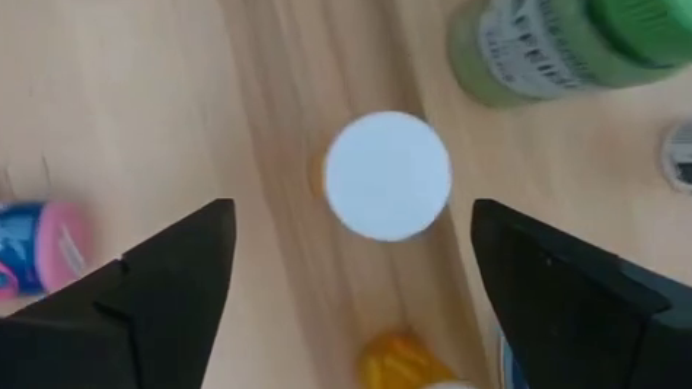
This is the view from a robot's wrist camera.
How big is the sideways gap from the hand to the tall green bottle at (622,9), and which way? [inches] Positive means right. 2.3
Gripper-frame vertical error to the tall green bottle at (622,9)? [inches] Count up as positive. 1.8
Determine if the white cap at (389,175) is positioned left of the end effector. No
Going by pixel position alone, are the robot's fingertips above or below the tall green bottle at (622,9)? Below
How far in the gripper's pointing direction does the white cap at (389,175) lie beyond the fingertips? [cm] 5.0
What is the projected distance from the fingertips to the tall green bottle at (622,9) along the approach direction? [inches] 0.5
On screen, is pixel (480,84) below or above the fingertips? Above
